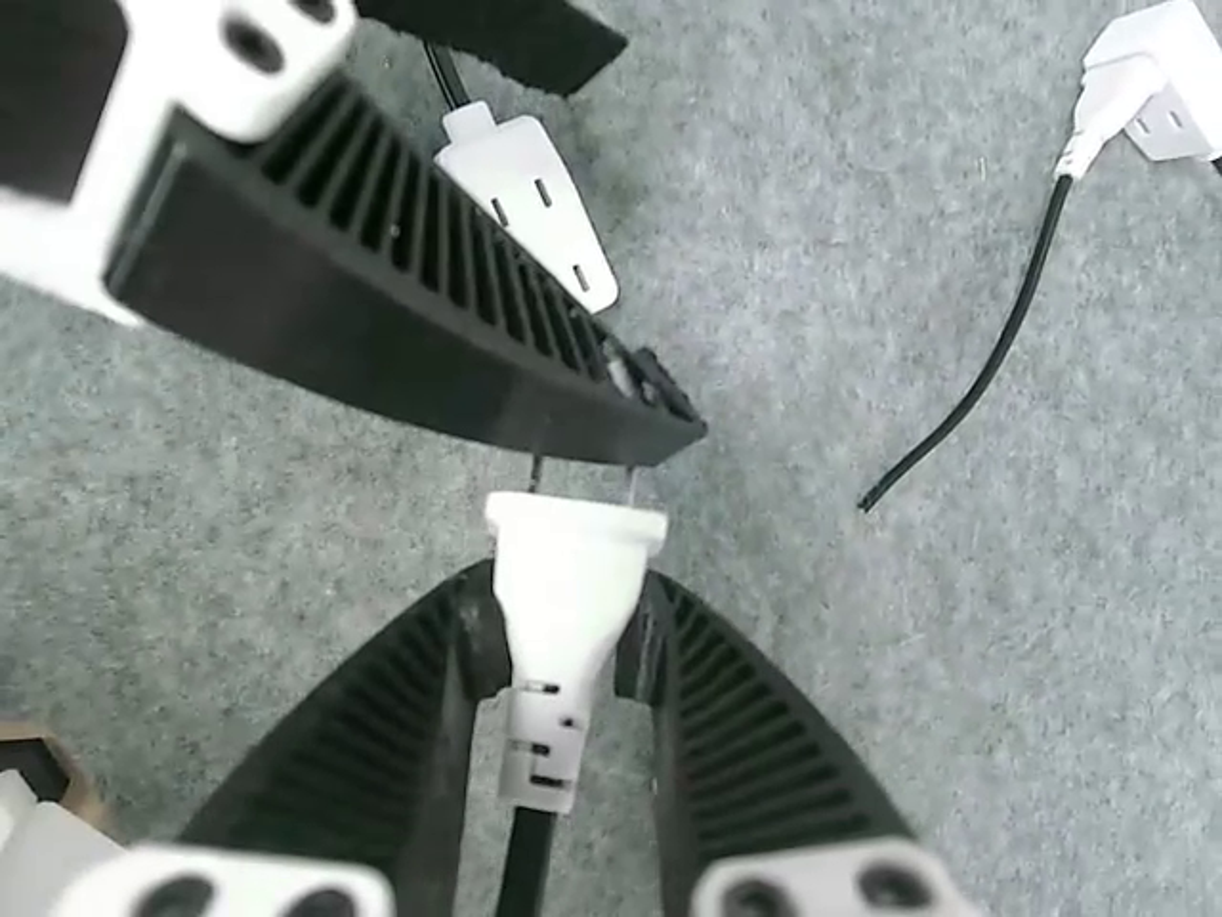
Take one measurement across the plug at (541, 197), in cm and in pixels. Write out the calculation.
True size ≈ 5.2 cm
Opposite edges: (455, 111), (610, 266)
Size in the image = √((610 - 455)² + (266 - 111)²) = 219 px
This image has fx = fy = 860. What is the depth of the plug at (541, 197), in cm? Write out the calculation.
Distance = focal length · true size / size in the image = 860 · 5.2 / 219 = 20.4 cm
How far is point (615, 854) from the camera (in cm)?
26.2
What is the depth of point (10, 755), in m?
0.195
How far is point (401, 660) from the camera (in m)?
0.102
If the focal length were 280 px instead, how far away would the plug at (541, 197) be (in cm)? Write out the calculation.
Distance = focal length · true size / size in the image = 280 · 5.2 / 219 = 6.6 cm
